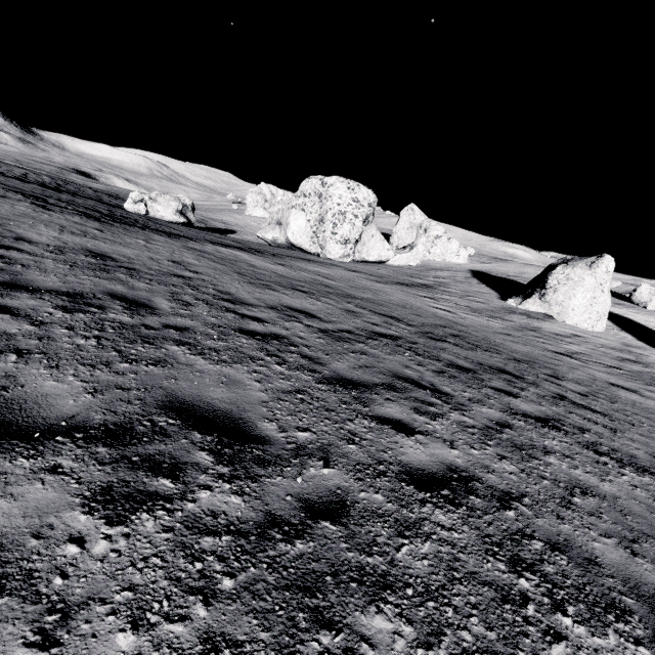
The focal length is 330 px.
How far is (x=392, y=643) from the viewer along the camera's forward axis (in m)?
1.95

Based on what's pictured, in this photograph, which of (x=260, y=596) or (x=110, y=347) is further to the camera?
(x=110, y=347)

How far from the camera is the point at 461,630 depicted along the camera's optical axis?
2.13m

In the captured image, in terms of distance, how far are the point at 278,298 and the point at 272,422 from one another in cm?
647

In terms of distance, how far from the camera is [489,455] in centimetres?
446

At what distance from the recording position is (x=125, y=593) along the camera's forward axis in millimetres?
1825

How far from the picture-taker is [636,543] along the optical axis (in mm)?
3559

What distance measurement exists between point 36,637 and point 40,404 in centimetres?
207

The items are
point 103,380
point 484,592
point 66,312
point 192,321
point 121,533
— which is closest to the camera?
point 121,533

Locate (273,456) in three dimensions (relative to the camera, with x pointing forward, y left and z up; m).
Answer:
(3.21, 0.53, -1.27)

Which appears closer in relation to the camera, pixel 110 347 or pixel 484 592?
pixel 484 592

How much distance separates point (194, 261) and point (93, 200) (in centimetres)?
2575

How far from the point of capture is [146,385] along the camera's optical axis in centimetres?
377

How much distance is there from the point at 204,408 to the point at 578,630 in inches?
144

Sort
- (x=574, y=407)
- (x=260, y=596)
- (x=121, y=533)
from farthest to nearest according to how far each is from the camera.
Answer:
(x=574, y=407) → (x=121, y=533) → (x=260, y=596)

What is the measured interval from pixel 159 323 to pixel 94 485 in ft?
11.8

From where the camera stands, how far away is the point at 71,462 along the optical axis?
2529 millimetres

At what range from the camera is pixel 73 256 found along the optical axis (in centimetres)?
810

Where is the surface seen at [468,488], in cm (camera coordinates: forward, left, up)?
(363, -156, -179)

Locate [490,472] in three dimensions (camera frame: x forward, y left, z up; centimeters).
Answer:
(408, -203, -181)

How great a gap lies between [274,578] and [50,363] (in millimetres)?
3394

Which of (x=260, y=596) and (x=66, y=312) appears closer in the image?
(x=260, y=596)

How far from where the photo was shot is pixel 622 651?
2.32 m
